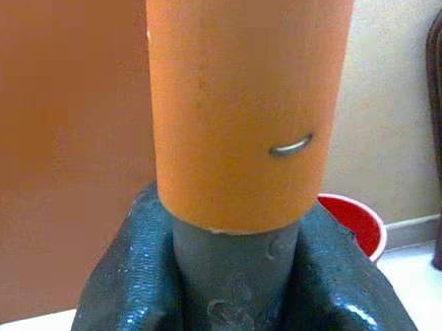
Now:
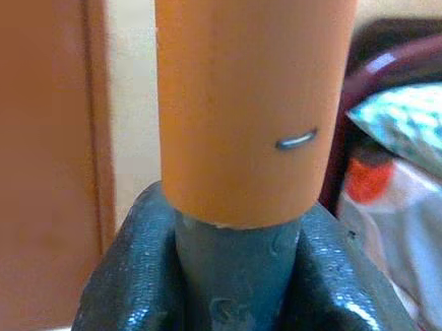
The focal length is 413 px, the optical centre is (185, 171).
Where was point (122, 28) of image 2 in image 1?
out of view
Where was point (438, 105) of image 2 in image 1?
out of view
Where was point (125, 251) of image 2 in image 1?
on the gripper
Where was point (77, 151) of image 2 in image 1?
hidden
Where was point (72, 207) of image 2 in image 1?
hidden
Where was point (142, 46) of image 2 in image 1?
out of view
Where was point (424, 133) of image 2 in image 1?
out of view
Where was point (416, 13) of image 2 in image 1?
out of view
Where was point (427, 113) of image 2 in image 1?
out of view
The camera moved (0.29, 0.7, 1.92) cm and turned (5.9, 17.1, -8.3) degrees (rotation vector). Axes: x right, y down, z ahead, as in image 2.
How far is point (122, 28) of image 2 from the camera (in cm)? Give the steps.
Same point in image 1: out of view, so can't triangulate
Estimated depth ≈ 81.5 cm
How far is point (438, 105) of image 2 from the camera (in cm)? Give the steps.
Same point in image 1: out of view, so can't triangulate
Estimated depth ≈ 71.2 cm
